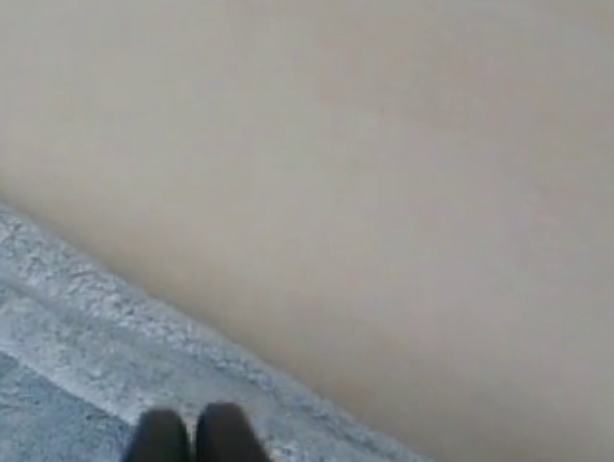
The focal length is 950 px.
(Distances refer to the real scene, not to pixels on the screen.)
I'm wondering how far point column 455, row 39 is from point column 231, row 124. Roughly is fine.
Roughly 7 cm.
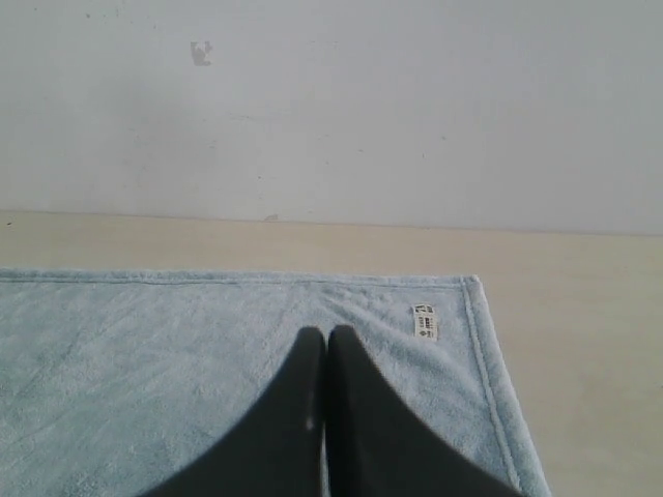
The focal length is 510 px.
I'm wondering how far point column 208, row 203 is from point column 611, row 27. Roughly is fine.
Roughly 55 cm.
